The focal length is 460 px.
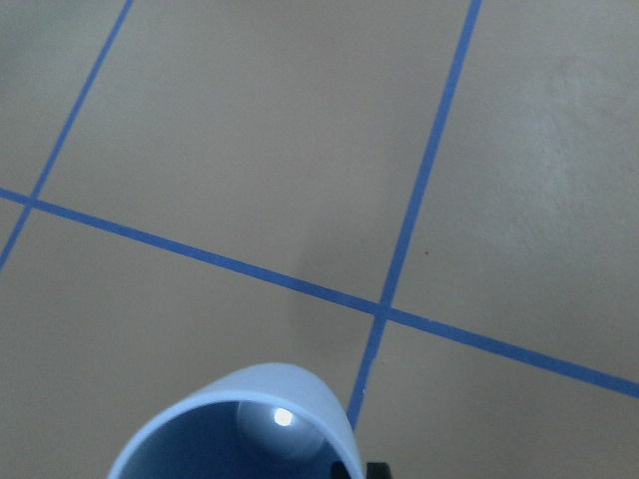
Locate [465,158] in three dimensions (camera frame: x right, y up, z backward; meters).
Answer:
(0.126, 0.069, -0.398)

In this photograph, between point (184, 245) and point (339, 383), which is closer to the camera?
point (339, 383)

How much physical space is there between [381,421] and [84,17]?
563mm

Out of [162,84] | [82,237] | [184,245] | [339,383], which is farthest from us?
[162,84]

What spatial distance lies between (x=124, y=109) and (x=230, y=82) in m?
0.12

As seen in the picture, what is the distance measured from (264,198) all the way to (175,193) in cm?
9.3

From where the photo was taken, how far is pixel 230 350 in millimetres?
392

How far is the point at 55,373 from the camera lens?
42.0 cm

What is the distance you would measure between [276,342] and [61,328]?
0.21 meters

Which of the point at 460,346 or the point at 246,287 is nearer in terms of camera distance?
the point at 460,346

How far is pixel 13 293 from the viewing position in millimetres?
457

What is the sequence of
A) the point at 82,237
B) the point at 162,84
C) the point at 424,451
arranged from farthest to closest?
the point at 162,84 → the point at 82,237 → the point at 424,451

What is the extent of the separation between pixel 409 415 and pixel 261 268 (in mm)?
171

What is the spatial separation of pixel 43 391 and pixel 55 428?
1.43 inches

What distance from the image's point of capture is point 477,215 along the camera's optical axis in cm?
38.1

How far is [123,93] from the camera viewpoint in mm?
505

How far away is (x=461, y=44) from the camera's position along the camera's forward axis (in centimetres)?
43.2

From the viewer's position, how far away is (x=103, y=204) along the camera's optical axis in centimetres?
46.6

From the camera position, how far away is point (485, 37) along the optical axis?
0.43 metres

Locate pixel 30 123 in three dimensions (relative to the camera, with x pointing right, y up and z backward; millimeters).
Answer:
(-329, 130, -522)

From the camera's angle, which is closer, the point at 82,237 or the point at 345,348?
the point at 345,348

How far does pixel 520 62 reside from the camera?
414 millimetres

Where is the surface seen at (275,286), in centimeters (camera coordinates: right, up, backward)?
(-3.9, -4.3, -40.0)
